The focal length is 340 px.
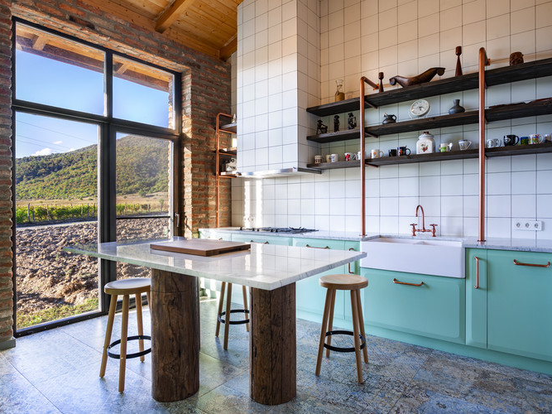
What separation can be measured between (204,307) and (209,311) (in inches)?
7.7

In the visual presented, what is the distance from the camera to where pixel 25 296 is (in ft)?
10.7

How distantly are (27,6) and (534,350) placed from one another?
5.03 m

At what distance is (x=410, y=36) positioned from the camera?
3.52 m

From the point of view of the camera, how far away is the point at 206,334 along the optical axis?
125 inches

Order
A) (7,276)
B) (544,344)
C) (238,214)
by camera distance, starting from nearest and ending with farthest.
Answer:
(544,344), (7,276), (238,214)

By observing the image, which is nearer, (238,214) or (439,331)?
(439,331)

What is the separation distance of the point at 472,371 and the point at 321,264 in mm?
1673

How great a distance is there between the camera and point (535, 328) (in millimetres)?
2414

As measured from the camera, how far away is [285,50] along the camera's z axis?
12.9 feet

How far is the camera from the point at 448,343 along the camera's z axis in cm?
278

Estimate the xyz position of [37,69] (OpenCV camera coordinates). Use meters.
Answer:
(-2.33, -1.34, 3.31)

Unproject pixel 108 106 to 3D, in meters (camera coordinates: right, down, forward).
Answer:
(-1.89, -1.13, 3.81)

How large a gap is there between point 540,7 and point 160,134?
13.4 feet

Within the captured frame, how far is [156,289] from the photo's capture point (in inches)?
82.0

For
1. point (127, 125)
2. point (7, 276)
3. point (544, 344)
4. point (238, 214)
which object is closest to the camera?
point (544, 344)

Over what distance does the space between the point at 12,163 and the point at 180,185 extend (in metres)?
1.98

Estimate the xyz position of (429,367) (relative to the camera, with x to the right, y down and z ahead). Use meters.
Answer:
(1.14, 1.18, 2.53)

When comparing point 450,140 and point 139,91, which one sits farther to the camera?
point 139,91

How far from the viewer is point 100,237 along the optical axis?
379cm

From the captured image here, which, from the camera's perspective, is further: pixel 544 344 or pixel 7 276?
pixel 7 276

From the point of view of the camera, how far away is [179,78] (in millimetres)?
4671

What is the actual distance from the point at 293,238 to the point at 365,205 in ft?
2.77
